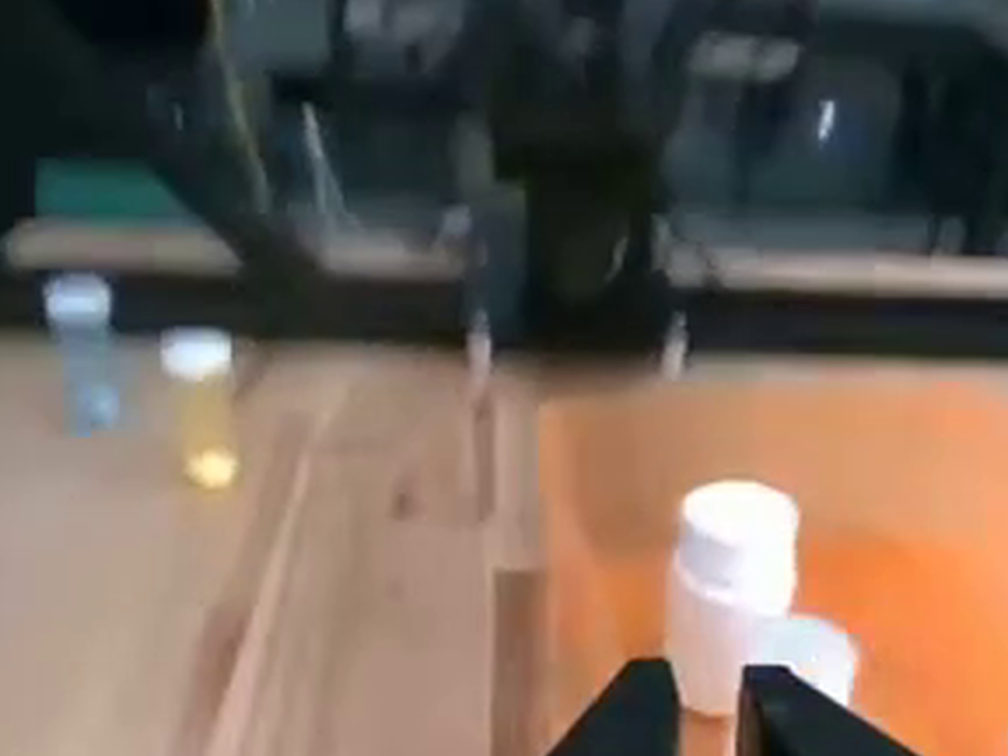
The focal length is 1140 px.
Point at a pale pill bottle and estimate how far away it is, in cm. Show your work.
Position in the image: (194, 355)
Edges: (196, 329), (203, 487)
Size in the image = √((203 - 196)² + (487 - 329)²) = 158 px
Real size ≈ 6.7 cm
Distance = focal length · real size / size in the image = 1140 · 6.7 / 158 = 48.3 cm
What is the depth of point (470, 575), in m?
0.444
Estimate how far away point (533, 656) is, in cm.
40.3
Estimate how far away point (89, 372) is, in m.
0.517
